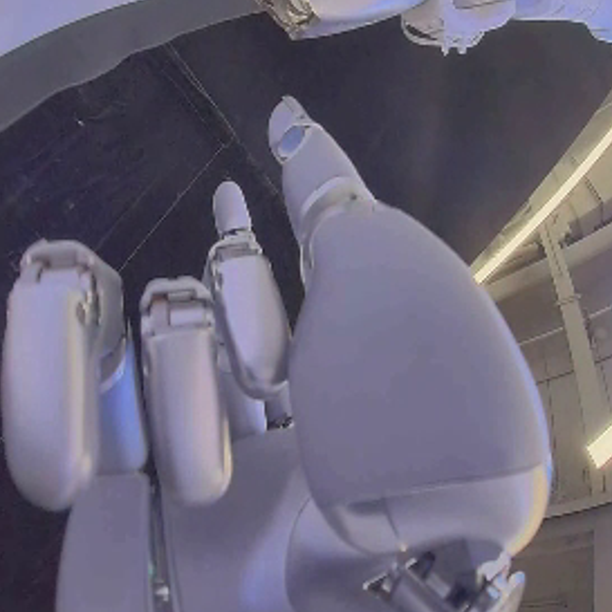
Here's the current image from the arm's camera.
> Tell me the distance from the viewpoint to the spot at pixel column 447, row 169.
Its depth is about 955 mm.
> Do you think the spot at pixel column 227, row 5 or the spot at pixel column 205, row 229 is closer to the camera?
The nearer one is the spot at pixel column 227, row 5.
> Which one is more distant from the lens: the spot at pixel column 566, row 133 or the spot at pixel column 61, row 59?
The spot at pixel column 566, row 133 is further away.
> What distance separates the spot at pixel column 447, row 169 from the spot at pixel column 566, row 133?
roughly 485 mm
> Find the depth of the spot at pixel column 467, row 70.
Its depth is about 711 mm.
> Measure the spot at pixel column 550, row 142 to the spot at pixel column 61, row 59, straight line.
Just about 1294 mm.
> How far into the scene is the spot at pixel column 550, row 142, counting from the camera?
Around 798 mm.
